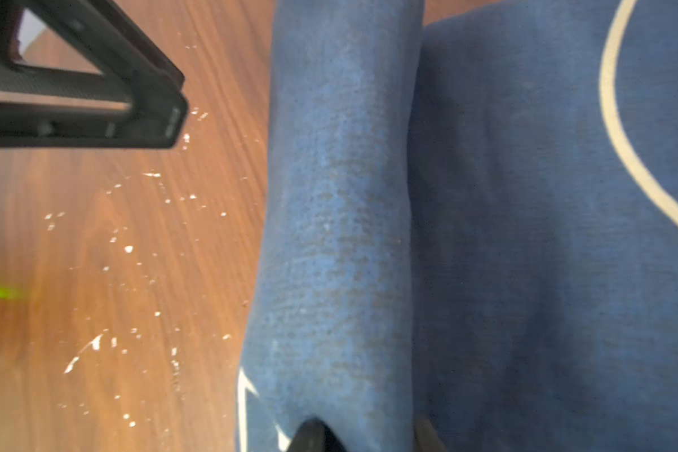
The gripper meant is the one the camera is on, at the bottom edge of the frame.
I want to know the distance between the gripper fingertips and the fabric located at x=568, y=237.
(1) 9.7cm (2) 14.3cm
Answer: 1
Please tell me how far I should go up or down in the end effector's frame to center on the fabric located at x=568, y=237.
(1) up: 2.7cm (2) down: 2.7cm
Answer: 1
